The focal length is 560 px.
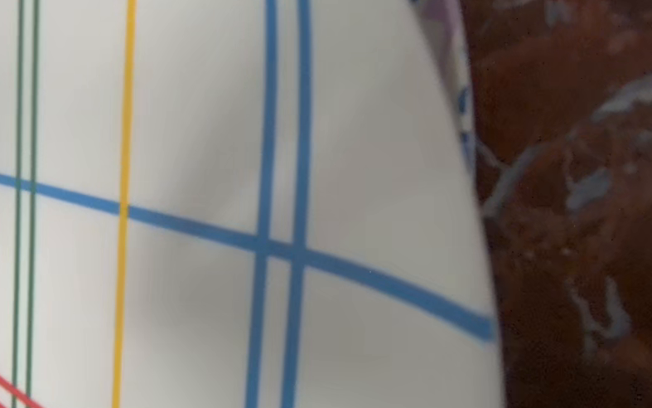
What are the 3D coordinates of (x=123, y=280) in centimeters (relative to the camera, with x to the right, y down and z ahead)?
(-4.8, 1.7, 12.6)

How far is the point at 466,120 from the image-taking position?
0.099 meters

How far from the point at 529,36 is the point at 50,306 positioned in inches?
5.04

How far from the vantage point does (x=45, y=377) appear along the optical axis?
0.476ft

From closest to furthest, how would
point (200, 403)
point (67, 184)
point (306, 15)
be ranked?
point (306, 15), point (200, 403), point (67, 184)

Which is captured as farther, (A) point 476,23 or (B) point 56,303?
(B) point 56,303

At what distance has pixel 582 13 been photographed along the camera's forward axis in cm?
10.2

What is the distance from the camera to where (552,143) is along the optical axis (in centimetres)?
10.6

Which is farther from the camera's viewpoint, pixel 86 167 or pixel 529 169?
pixel 86 167

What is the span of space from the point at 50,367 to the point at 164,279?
54 mm

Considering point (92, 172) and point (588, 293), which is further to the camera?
point (92, 172)

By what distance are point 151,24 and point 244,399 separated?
2.91 inches

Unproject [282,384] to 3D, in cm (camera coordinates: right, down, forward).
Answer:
(-0.9, 3.0, 10.0)

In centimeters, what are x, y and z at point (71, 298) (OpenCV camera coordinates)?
(-6.8, 2.3, 13.8)

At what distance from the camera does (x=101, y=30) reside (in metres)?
0.123

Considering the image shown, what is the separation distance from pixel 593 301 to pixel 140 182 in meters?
0.090

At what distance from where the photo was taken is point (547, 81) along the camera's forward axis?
0.345ft

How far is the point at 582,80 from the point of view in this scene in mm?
103

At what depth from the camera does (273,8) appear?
0.096 m

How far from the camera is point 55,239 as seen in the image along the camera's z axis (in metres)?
0.142

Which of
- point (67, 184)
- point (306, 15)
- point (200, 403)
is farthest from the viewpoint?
point (67, 184)
